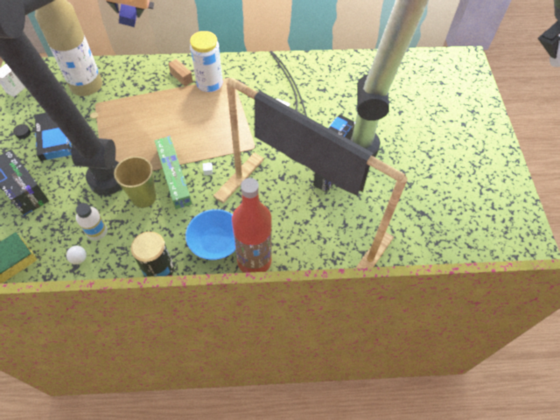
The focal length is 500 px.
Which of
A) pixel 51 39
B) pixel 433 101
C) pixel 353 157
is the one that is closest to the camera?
pixel 353 157

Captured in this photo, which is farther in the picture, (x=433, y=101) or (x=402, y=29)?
(x=433, y=101)

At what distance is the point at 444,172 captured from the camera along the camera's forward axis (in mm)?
1239

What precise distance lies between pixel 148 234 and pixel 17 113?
1.999 ft

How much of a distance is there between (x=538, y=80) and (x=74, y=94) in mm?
2168

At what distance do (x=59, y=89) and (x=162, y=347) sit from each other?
26.72 inches

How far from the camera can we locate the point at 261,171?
4.037 feet

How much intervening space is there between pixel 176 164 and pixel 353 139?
432mm

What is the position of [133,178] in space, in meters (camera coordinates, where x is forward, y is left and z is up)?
(1.160, 0.341, 0.074)

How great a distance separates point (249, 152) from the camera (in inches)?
49.62

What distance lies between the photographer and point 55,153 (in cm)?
122.6

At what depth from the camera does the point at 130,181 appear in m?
1.160

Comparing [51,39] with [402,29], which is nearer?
[402,29]

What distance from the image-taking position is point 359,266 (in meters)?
1.092

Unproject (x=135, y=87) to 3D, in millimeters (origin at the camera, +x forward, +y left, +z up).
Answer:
(1368, 397, 337)

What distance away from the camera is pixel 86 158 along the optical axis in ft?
3.545

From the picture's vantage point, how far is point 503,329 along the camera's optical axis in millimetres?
1280
